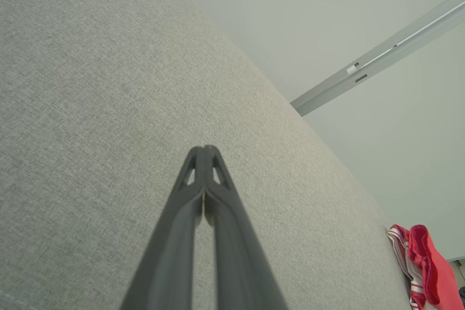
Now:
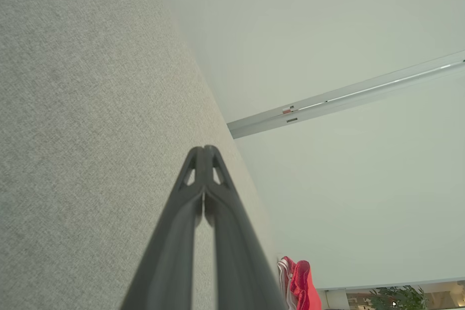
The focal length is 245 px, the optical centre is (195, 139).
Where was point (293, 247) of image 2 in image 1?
[405, 216]
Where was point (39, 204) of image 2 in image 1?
[141, 194]
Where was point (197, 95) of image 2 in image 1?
[249, 78]
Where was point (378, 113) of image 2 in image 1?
[464, 38]
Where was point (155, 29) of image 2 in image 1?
[193, 29]
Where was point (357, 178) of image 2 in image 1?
[461, 122]
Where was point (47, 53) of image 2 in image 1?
[114, 72]
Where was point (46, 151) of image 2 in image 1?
[135, 150]
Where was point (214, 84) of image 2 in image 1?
[263, 68]
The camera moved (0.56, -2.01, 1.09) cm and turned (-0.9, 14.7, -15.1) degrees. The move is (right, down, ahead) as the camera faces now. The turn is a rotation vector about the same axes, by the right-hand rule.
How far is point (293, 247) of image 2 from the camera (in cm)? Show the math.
Same point in image 1: (405, 216)
Lens distortion: too large to triangulate
Estimated depth ≈ 112.1 cm
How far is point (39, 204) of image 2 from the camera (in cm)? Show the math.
Same point in image 1: (141, 194)
Lens distortion: small
Without the rotation = (141, 194) rotated by (0.9, -14.7, 15.1) degrees = (57, 169)
Shift in y = 169 - 204 = -35 px
Pixels from centre = 169 - 139 = 30 px
Depth = (focal length * move down - pixels from centre * move ahead) / shift = (245 * (-2.01) - 30 * 1.09) / (-35) = (-492.45 - 32.7) / (-35) = -525.15 / (-35) = 15.0 cm
